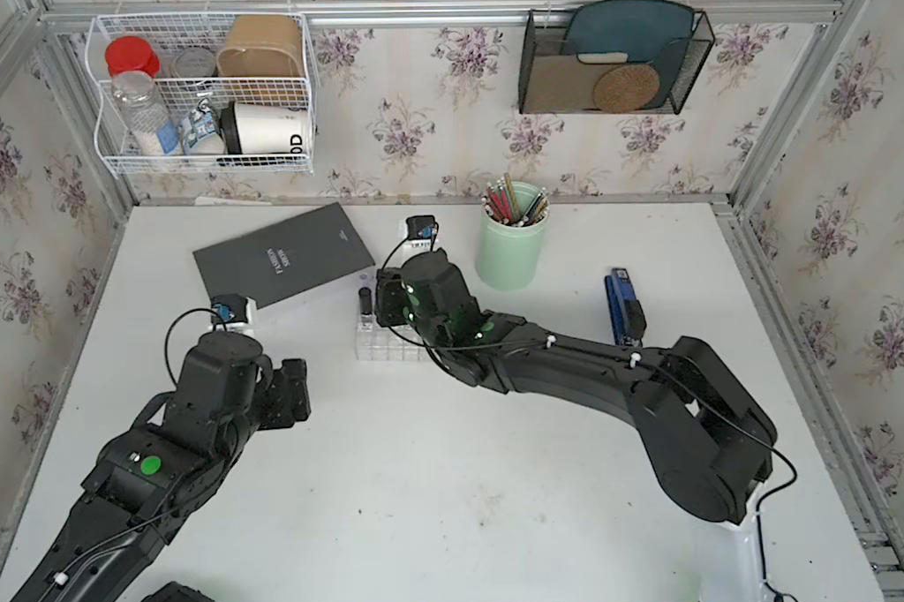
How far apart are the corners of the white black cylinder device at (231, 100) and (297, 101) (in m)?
0.097
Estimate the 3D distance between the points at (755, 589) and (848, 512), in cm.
36.7
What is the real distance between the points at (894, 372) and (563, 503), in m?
0.508
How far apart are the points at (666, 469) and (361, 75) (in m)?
0.787
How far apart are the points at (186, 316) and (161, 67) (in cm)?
50.6
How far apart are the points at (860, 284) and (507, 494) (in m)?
0.634
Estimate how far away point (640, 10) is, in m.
0.914
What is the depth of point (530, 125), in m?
1.164
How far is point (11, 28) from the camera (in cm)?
90.4
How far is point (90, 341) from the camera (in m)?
1.035
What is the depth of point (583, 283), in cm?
110.3
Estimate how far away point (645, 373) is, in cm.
54.5
